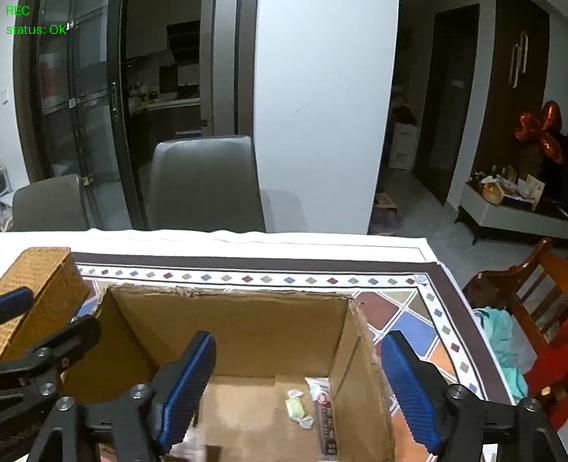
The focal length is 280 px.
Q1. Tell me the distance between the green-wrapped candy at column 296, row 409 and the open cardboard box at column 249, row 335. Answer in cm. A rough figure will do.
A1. Around 10 centimeters

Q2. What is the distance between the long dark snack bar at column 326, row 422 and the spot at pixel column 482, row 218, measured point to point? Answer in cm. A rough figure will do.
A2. Around 214 centimeters

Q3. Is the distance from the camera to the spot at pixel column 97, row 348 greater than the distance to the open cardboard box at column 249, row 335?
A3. No

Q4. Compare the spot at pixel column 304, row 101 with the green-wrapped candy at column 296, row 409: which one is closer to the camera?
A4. The green-wrapped candy at column 296, row 409

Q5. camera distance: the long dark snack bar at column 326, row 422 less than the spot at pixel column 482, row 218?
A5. Yes

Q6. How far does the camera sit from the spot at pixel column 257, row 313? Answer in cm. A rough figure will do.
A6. Around 24 centimeters

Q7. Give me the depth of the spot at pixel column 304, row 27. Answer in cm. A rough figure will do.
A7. Around 95 centimeters

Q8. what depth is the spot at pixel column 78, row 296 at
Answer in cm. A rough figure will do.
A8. Around 39 centimeters

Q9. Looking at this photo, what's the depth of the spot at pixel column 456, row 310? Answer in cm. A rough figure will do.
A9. Around 40 centimeters

